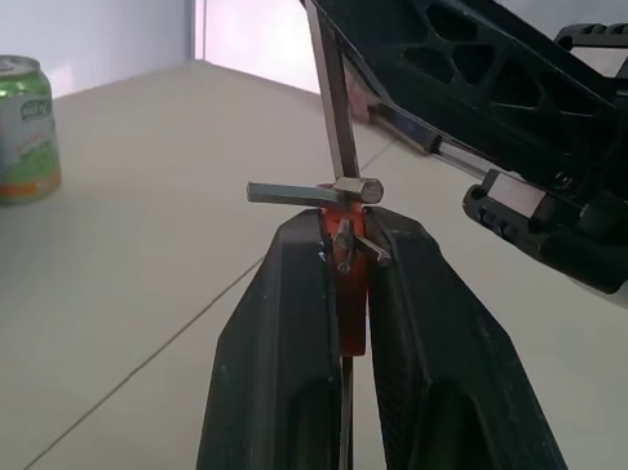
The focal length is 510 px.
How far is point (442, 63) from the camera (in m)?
0.088
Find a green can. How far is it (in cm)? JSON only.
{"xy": [3, 88], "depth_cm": 39.7}
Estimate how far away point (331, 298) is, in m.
0.069
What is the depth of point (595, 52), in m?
0.116
